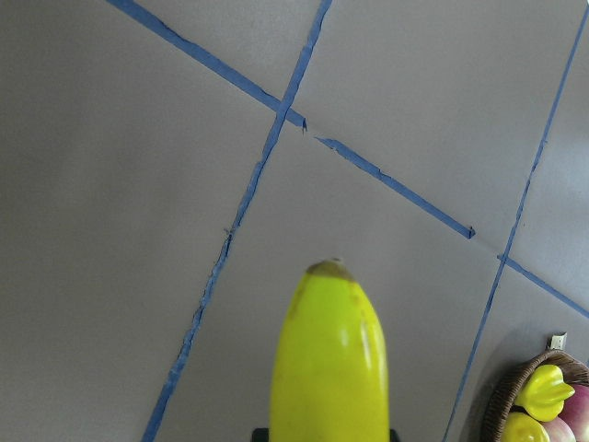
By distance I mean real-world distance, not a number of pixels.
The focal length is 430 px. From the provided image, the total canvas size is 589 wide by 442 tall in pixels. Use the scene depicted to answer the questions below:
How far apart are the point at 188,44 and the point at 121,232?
140mm

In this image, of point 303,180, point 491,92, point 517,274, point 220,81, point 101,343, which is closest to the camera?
point 101,343

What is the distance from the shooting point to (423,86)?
1.458ft

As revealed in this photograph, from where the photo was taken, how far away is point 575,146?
0.656 metres

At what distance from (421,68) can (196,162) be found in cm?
26.4

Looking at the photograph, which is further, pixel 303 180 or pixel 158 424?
pixel 303 180

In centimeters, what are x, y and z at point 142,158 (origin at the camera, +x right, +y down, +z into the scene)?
(-10.5, -4.5, 29.5)

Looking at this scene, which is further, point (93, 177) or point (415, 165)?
point (415, 165)

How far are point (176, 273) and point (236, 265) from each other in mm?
50

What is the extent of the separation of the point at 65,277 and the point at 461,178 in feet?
1.378

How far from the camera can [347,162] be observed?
400 millimetres

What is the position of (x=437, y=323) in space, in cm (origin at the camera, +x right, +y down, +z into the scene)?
(17.1, 12.0, 51.3)

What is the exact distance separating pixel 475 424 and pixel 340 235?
0.383 m

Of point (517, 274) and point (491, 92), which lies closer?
point (491, 92)

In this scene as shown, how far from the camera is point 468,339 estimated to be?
55.4 cm

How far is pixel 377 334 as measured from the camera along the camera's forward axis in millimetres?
139

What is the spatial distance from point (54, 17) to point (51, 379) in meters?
0.228

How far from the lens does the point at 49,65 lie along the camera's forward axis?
25.7 centimetres

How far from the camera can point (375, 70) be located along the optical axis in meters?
0.404

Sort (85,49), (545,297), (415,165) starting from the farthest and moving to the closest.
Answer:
(545,297), (415,165), (85,49)

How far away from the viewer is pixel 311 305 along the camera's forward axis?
0.137 metres

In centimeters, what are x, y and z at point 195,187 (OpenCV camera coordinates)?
(-7.4, -2.7, 31.9)

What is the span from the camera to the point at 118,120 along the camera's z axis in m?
0.283
